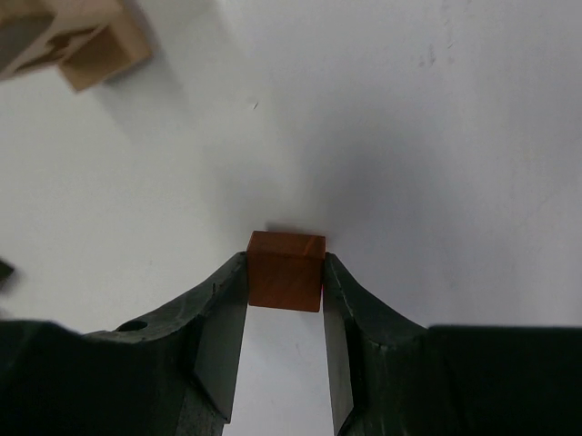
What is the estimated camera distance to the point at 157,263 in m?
0.174

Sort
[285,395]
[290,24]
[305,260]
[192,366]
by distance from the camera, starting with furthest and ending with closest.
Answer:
[285,395]
[305,260]
[290,24]
[192,366]

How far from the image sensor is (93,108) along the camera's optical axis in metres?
0.131

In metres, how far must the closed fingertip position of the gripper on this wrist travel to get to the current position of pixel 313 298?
0.020

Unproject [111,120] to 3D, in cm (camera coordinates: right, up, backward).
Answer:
(-7.0, 3.6, -13.4)

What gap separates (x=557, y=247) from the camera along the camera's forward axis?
0.143 m

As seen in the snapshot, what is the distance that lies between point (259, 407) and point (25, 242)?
0.172 metres

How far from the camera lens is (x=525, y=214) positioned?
5.38 inches

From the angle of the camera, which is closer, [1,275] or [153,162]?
[153,162]

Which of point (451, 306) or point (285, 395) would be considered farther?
point (285, 395)

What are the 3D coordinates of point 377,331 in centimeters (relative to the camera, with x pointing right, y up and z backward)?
(1.6, -2.3, -7.0)

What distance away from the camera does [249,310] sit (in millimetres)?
185

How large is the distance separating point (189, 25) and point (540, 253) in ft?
0.518

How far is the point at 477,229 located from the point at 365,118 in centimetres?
6.6

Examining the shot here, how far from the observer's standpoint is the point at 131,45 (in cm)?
10.9

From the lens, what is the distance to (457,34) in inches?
4.15

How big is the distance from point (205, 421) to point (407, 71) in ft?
0.373

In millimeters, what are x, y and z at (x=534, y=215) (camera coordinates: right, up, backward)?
(91, 0, -136)

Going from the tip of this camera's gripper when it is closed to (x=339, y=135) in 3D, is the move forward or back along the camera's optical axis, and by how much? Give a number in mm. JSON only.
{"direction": "back", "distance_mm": 22}

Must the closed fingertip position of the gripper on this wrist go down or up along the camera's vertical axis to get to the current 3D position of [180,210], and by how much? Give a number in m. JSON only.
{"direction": "up", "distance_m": 0.021}

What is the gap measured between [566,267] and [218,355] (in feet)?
0.477

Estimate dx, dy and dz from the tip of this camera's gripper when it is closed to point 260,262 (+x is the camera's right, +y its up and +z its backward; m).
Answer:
(-0.009, 0.001, 0.014)

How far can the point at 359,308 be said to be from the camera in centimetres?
8.7

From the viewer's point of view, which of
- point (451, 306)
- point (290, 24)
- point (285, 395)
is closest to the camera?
point (290, 24)

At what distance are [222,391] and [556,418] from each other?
3.47 inches

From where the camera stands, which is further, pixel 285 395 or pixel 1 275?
pixel 285 395

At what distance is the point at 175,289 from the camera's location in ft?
0.599
